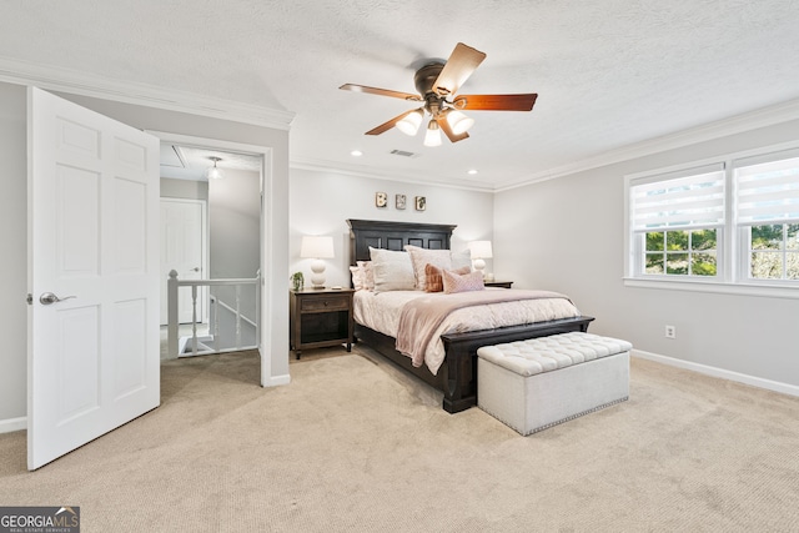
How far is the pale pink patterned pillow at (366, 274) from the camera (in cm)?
446.1
